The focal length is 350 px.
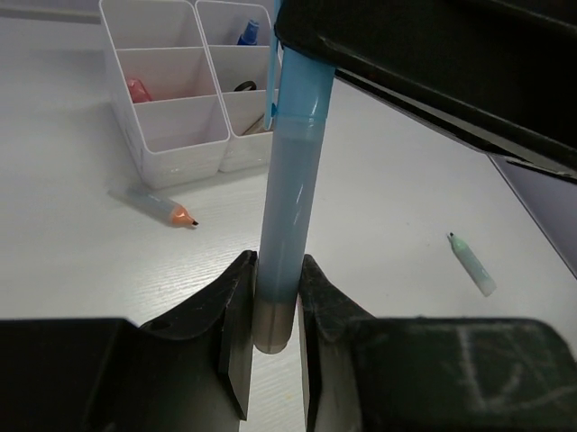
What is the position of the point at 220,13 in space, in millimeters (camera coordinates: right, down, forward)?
(-84, -246, 414)

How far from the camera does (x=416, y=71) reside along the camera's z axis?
0.080m

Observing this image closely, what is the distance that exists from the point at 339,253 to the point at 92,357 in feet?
1.430

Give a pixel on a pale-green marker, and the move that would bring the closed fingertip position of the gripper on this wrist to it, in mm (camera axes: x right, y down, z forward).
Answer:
[471, 265], offset (279, 50, 379)

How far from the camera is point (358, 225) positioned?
19.46 inches

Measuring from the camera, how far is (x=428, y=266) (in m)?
0.506

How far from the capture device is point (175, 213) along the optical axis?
38.9 centimetres

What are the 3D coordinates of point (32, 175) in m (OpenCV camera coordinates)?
(-0.270, -0.048, 0.363)

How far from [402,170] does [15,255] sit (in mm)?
529

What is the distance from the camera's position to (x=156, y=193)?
0.398 metres

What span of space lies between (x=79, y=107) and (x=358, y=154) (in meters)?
0.393

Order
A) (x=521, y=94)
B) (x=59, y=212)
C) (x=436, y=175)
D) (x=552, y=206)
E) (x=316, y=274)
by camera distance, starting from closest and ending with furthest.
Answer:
(x=521, y=94) → (x=316, y=274) → (x=59, y=212) → (x=436, y=175) → (x=552, y=206)

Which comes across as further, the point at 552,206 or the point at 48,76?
the point at 552,206

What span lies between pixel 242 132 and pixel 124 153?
0.148 metres

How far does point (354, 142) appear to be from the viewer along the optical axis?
22.79 inches

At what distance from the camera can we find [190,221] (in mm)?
395

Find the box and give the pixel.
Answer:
[183,148]

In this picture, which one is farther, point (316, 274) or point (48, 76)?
point (48, 76)

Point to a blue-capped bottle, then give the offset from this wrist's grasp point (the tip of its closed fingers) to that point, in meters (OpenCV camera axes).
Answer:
(251,32), offset (-0.042, -0.241, 0.269)

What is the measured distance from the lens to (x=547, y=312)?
1.806 ft
